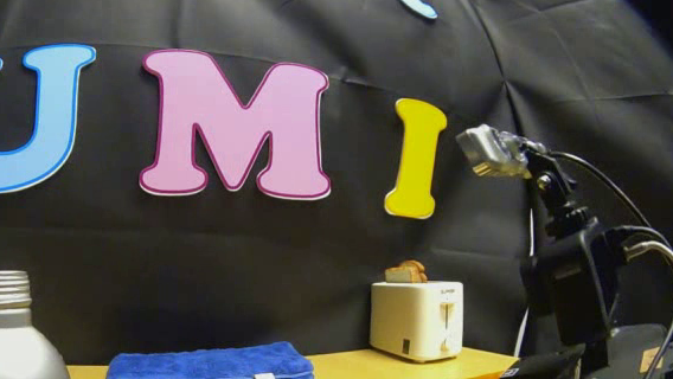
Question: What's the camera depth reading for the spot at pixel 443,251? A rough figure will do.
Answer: ~78 centimeters.

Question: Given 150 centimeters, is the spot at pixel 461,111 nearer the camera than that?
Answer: Yes.

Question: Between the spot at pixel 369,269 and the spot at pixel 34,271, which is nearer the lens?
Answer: The spot at pixel 34,271.

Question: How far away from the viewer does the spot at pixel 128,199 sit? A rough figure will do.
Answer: ~44 centimeters.

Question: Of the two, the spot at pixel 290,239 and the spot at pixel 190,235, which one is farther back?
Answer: The spot at pixel 290,239.

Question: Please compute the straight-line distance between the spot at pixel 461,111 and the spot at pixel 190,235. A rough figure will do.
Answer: ~64 centimeters.

